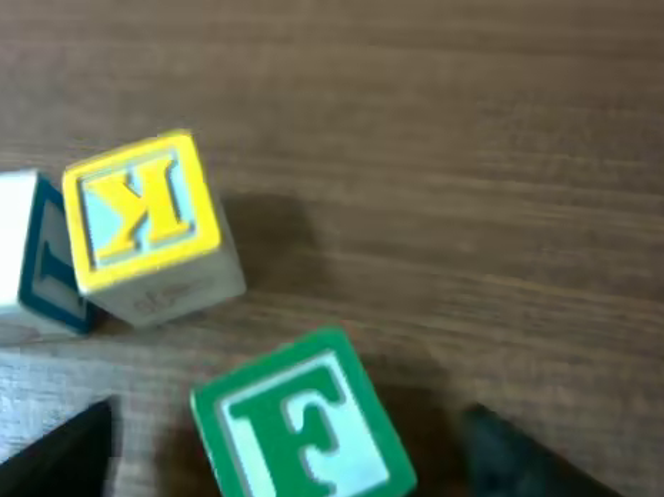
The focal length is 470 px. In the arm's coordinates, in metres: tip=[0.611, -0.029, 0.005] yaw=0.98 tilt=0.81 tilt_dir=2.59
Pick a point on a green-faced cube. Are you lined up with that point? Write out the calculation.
Green-faced cube: at (304, 449)
Where the gripper would land, going straight down: (288, 426)
Gap right in the image ~ 0.004 m
Gap up in the image ~ -0.004 m
Image right, in the arm's axes = (cos(yaw), sin(yaw)) = (cos(0.98), sin(0.98)) = (0.557, 0.830)
Image up, in the arm's axes = (-sin(yaw), cos(yaw)) = (-0.830, 0.557)
Move = gap right * image right + gap up * image up = 0.004 * (0.557, 0.830) + (-0.004) * (-0.830, 0.557) = (0.006, 0.001) m
Target = tip + move = (0.611, -0.029) + (0.006, 0.001) = (0.617, -0.028) m
Distance to move = sqrt(0.006**2 + 0.001**2) = 0.006 m
Lined up (within 0.02 m)? 0.006 < 0.02, so yes
